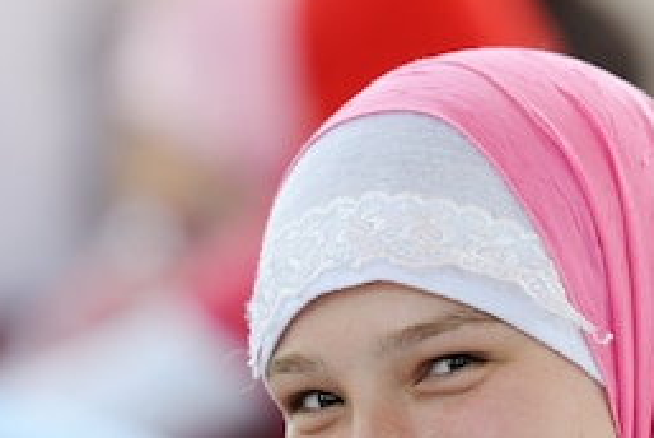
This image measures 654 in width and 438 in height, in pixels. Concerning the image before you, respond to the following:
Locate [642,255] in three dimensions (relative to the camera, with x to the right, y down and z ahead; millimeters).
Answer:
(152, 18, 2202)

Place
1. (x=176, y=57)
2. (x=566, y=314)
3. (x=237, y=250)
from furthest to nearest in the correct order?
(x=176, y=57) → (x=237, y=250) → (x=566, y=314)

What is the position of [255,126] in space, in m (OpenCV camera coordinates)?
(-0.11, -0.15, 7.33)

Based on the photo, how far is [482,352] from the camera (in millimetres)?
2177

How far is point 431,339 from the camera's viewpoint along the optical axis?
7.12 feet

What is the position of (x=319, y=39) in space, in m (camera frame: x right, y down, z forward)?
(-0.01, -0.26, 6.61)

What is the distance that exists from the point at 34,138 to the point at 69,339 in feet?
6.73

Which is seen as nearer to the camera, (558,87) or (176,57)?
(558,87)

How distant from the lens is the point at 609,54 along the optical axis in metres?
8.99

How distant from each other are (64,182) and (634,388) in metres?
7.21

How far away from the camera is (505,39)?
6.60 metres

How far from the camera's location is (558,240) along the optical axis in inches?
85.3

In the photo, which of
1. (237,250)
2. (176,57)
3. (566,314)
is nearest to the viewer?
(566,314)

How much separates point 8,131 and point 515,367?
7.20 meters

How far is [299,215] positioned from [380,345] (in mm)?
78

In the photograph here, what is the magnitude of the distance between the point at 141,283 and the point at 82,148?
1.86 m

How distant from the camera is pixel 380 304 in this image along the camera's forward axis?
2167 millimetres

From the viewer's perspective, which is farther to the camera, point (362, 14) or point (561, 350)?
point (362, 14)

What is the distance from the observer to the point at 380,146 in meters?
2.19

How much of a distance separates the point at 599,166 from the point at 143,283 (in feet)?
17.6

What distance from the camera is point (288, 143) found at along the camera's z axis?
23.2 ft

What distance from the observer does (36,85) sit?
9335 millimetres

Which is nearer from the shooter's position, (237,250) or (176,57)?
(237,250)
